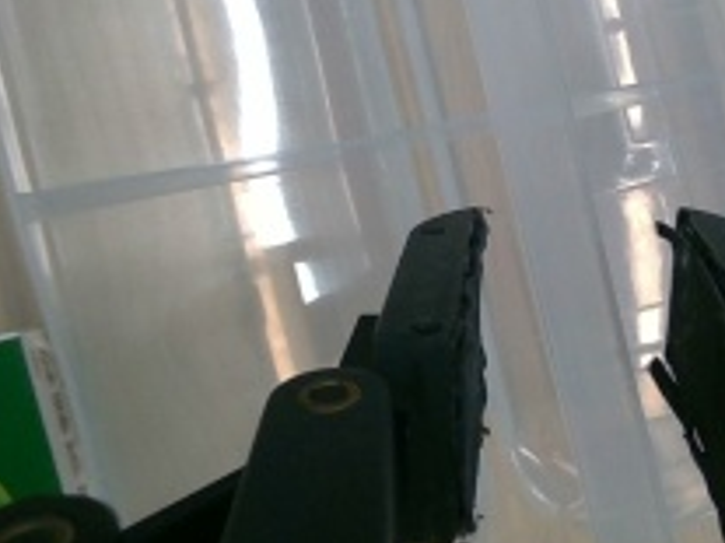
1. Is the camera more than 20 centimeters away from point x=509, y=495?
Yes
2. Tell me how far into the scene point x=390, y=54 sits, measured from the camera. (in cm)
30.6 centimeters
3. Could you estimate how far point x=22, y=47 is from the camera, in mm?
278 millimeters
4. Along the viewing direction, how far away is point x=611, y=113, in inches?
12.9 inches
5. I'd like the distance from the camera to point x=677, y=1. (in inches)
13.3 inches
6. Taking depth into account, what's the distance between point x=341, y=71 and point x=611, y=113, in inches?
4.8 inches
